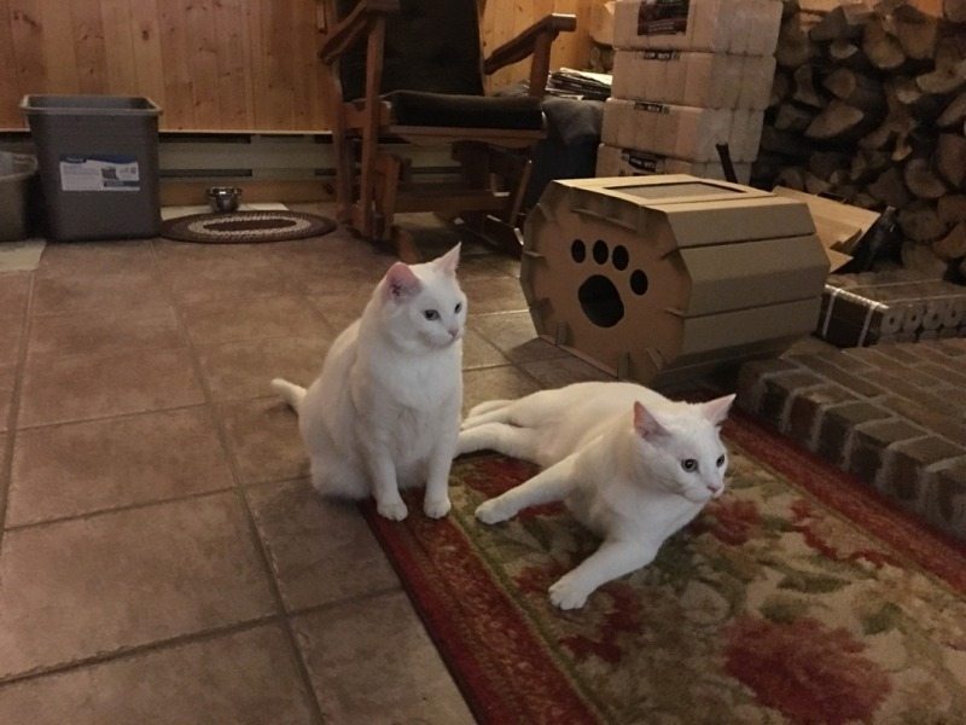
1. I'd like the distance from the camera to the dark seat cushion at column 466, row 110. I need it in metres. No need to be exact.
3.02 metres.
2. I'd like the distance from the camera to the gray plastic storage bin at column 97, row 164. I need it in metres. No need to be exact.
3.19 metres.
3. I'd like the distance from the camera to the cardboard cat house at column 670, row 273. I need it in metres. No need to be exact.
2.29 metres.
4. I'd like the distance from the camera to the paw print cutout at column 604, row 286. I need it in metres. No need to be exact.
2.62 metres.
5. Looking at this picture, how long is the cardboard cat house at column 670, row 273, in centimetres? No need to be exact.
61 centimetres.
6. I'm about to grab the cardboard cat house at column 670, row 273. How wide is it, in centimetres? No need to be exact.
41 centimetres.
